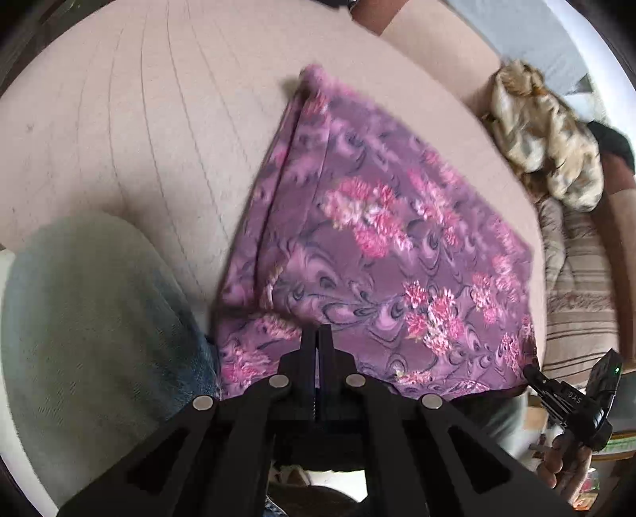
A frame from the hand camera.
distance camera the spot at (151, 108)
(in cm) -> It's roughly 11.7 centimeters from the lens.
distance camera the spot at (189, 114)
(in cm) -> It's roughly 12.9 centimeters from the lens.
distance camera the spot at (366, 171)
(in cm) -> It's roughly 18.3 centimeters from the lens.
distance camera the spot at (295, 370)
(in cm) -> It's roughly 8.7 centimeters from the lens.
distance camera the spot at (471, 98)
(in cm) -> It's roughly 47.0 centimeters from the lens.
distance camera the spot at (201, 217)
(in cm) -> It's roughly 12.4 centimeters from the lens.
